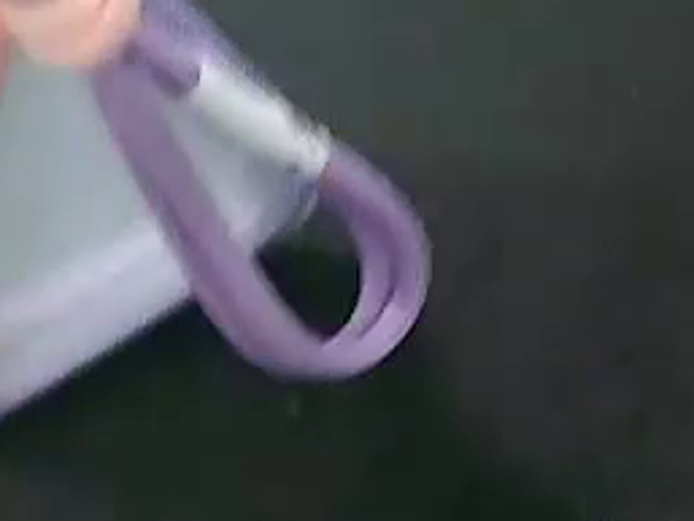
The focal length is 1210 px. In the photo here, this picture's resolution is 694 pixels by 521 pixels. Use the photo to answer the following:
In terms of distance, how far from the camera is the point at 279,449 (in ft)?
0.833

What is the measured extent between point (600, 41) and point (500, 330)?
0.082 metres

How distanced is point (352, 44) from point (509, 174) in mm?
66

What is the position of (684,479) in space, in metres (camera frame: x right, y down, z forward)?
(0.064, 0.041, 0.222)

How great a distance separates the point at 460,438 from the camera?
0.243 metres

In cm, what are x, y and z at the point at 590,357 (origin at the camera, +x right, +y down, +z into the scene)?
(4.9, 1.9, 24.4)

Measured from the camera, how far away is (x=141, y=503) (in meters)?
0.257

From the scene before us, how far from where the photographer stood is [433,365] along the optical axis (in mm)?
254

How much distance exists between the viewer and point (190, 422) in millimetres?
265

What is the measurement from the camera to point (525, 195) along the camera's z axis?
0.274 m

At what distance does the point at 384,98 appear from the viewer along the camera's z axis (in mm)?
307

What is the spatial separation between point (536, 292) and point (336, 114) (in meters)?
0.079

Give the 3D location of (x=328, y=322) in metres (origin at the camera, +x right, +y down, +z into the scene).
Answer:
(-0.004, 0.014, 0.271)

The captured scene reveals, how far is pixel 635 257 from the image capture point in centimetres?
25.4

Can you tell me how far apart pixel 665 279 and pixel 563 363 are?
2.8 cm

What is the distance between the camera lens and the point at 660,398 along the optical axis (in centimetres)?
23.4

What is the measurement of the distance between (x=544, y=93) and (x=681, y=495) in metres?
0.109

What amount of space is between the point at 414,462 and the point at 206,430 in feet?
0.156
